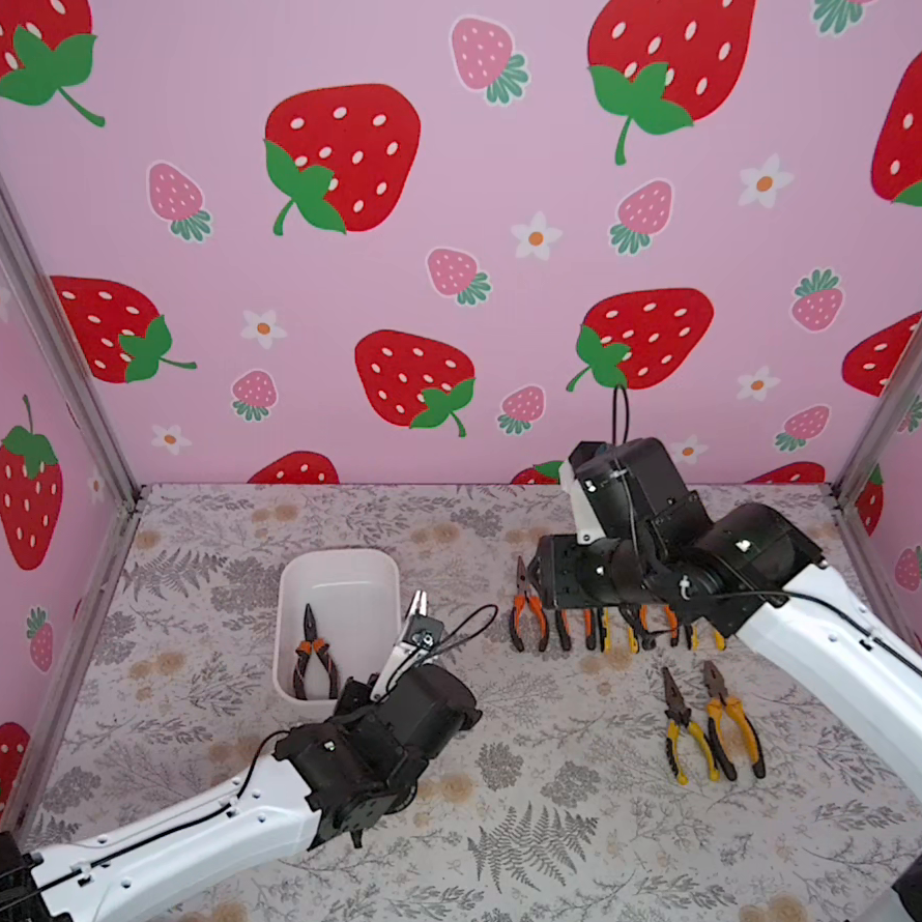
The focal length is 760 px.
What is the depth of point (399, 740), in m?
0.601
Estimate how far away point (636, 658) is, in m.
1.037
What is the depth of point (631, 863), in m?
0.863
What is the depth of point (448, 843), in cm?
87.8
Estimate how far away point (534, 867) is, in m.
0.857
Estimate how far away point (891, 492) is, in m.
1.168
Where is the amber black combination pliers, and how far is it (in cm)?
(720, 704), 97.3 cm
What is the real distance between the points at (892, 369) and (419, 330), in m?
0.686
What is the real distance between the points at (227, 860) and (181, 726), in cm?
51.2
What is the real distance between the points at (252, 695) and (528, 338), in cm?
62.2
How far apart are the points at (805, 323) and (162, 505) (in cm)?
100.0
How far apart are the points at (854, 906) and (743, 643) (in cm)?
52.1
